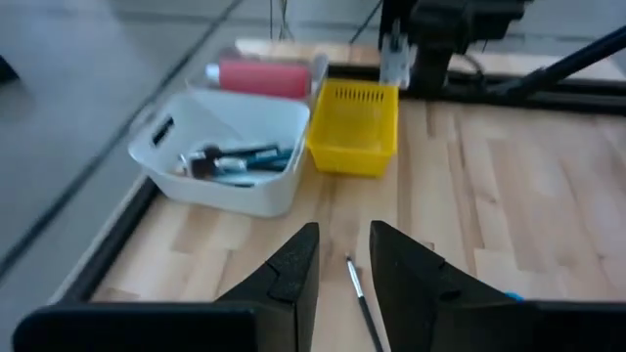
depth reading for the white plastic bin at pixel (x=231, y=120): 19 inches
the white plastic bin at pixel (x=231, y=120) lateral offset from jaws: 5 inches to the left
